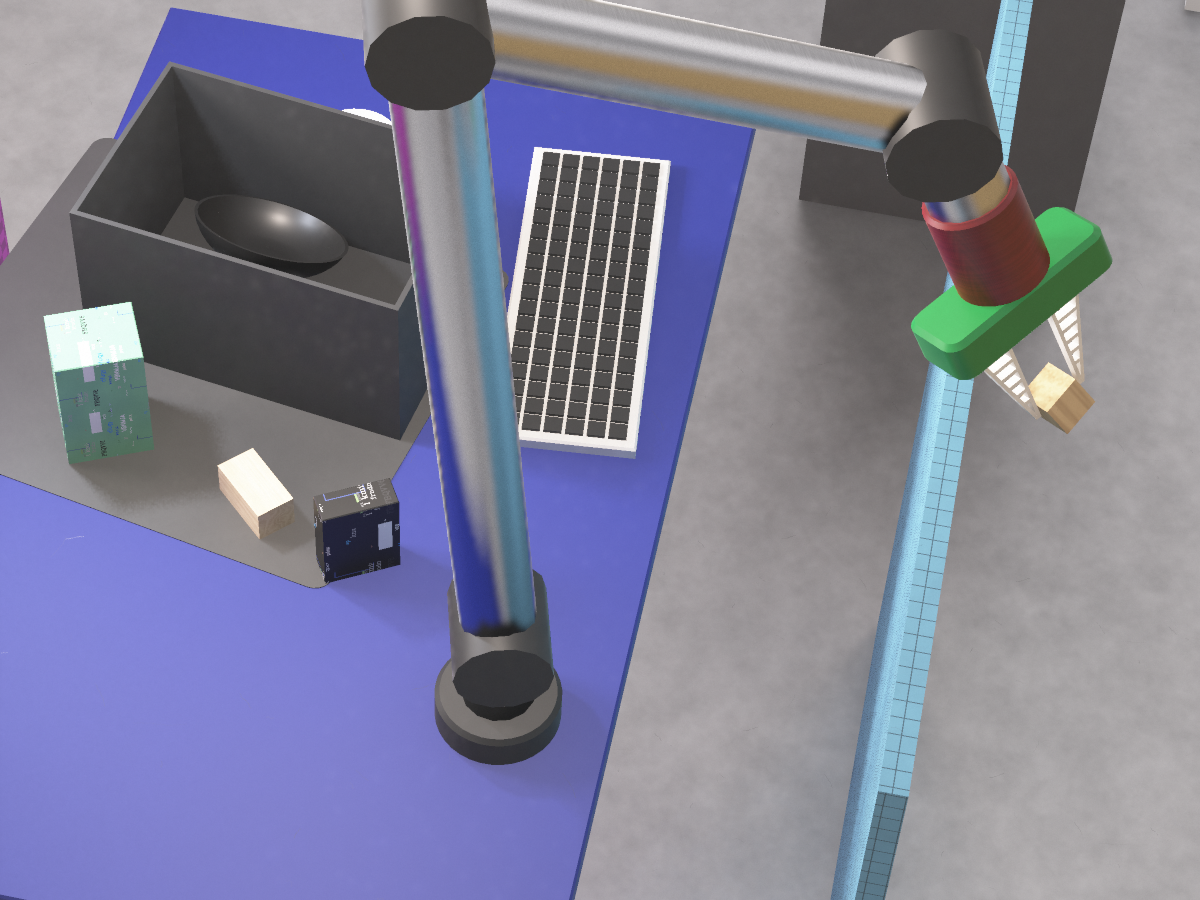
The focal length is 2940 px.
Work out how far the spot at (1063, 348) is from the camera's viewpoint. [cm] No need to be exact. 211 cm
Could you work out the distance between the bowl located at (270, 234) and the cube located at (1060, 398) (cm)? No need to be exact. 85 cm
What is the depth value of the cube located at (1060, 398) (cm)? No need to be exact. 211 cm
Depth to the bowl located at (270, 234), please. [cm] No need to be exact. 266 cm
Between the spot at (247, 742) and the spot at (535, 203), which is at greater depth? the spot at (535, 203)
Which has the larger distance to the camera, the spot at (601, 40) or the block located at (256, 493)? the block located at (256, 493)
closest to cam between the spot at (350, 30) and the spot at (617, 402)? the spot at (617, 402)
